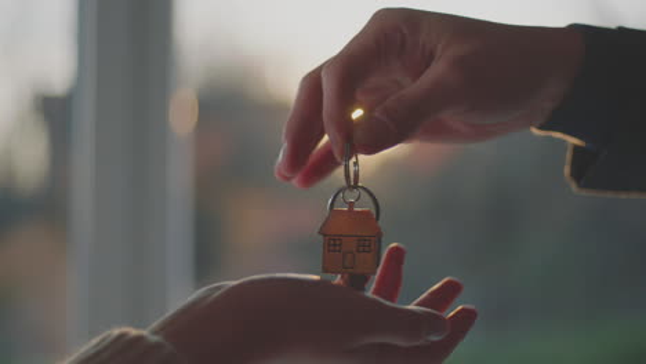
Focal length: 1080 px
- the wooden house keychain at column 351, row 230 maximum length (centimetres): 7.8
- gripper opening for the wooden house keychain at column 351, row 230 (centimetres): 3.3
